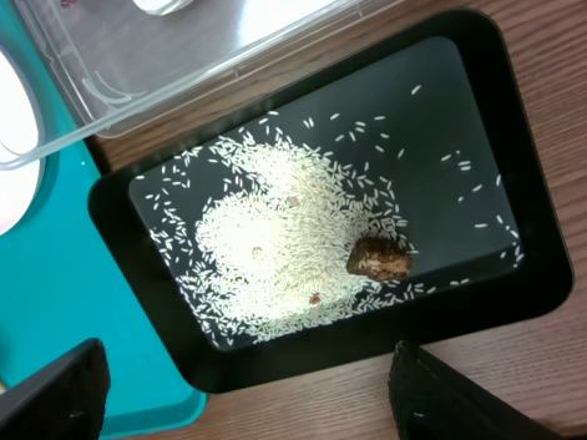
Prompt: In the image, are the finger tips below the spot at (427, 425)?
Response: no

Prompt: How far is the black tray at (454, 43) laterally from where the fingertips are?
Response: right by 12.1 centimetres

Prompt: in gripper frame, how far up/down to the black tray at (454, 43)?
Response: up by 6.5 centimetres

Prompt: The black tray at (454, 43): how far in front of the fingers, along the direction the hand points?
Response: approx. 18.7 centimetres

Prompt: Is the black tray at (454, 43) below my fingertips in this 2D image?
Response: no

